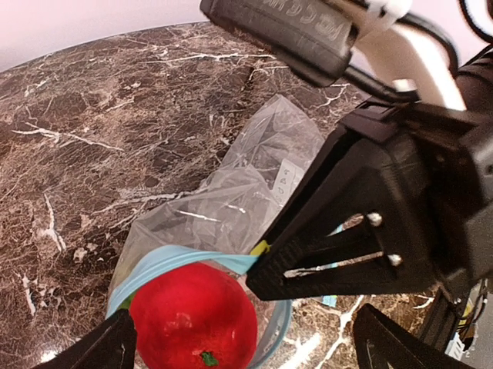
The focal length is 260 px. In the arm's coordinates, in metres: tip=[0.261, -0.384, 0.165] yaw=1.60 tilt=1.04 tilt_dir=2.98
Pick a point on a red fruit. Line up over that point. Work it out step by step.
Red fruit: at (194, 315)
Where the gripper would land: (225, 328)
Error right in the image ≈ -0.016 m
Error up in the image ≈ 0.006 m
Image right, in the arm's axes = (cos(yaw), sin(yaw)) = (cos(1.60), sin(1.60)) = (-0.029, 1.000)
Image up, in the arm's axes = (-sin(yaw), cos(yaw)) = (-1.000, -0.029)
Move = error right × image right + error up × image up = -0.016 × (-0.029, 1.000) + 0.006 × (-1.000, -0.029) = (-0.006, -0.016) m
New position = tip + move = (0.261, -0.384) + (-0.006, -0.016) = (0.255, -0.400) m
Distance to move = √((-0.006)² + (-0.016)²) = 0.017 m
Lined up already (within 0.02 m)? 0.017 < 0.02, so yes
